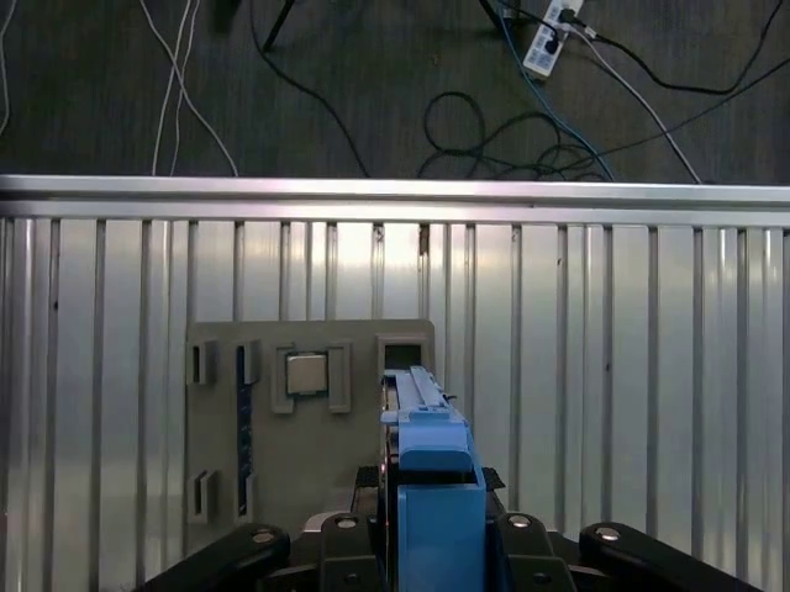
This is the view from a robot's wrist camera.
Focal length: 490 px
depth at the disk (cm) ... 12.4
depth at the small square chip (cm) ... 40.1
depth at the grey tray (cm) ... 40.5
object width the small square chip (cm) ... 3.3
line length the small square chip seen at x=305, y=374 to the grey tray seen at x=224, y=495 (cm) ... 12.3
